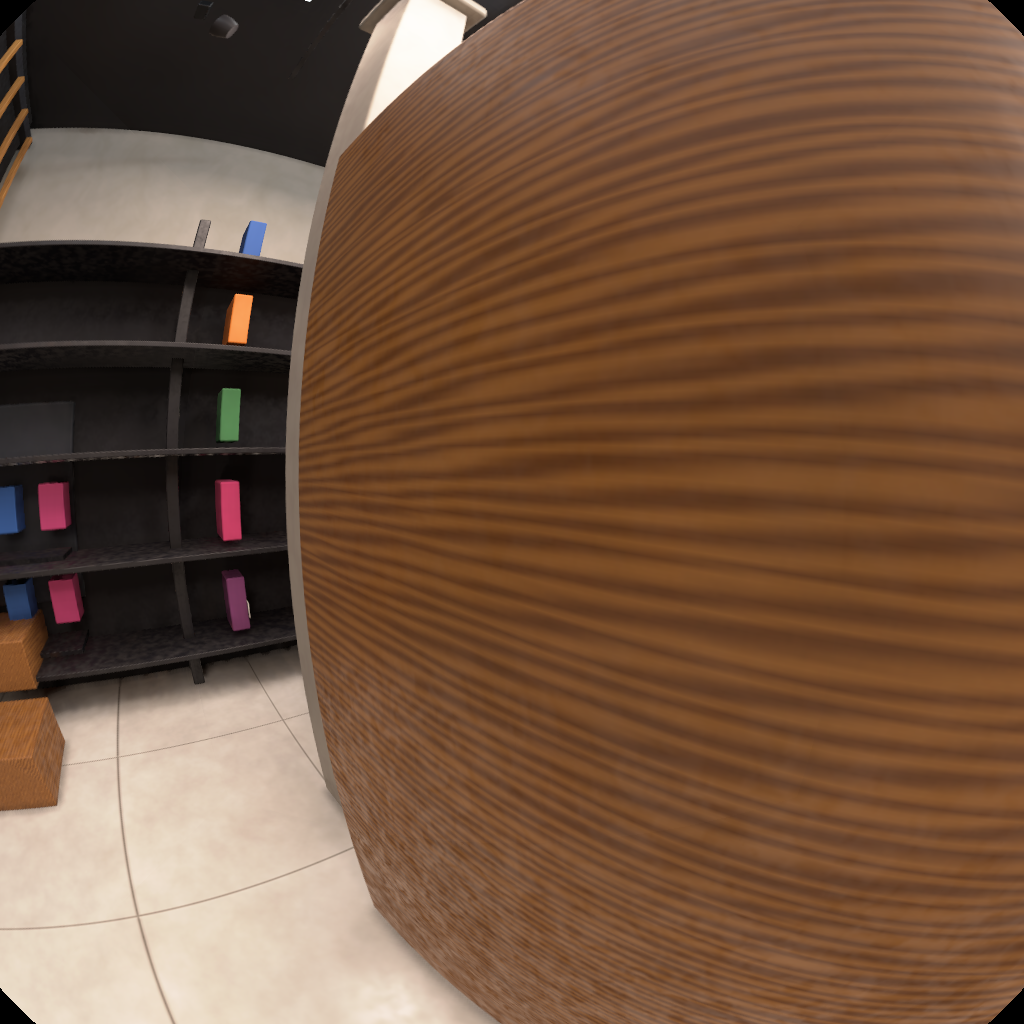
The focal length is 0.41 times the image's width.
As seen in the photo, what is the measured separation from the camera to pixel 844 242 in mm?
155

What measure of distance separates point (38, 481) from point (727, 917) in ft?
10.528

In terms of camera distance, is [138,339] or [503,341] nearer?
[503,341]

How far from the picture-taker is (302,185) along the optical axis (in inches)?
110.75

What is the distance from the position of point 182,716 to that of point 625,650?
8.534 feet

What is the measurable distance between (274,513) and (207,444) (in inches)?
27.00

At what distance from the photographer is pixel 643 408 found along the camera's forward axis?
0.264 meters

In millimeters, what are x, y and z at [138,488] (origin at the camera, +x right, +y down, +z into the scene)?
(-2322, -146, 1893)

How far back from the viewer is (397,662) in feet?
1.667

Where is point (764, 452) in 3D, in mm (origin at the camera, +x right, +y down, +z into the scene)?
(146, -34, 212)

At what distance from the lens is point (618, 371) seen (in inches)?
10.78

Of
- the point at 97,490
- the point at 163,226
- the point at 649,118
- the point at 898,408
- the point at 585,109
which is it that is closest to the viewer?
the point at 898,408

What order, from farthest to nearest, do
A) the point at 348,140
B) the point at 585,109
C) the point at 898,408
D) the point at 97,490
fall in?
the point at 97,490 → the point at 348,140 → the point at 585,109 → the point at 898,408

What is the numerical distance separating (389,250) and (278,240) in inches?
144.65

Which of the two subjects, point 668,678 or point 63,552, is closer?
point 668,678

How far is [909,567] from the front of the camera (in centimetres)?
15.4

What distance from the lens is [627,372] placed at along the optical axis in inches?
10.60

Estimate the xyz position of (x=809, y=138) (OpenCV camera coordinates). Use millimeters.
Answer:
(195, -245, 147)

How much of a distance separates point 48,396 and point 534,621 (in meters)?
3.056

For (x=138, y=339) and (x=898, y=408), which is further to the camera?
(x=138, y=339)

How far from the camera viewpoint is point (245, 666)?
2376 mm

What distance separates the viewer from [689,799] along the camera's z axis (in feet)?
0.806

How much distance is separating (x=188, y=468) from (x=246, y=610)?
99.1cm
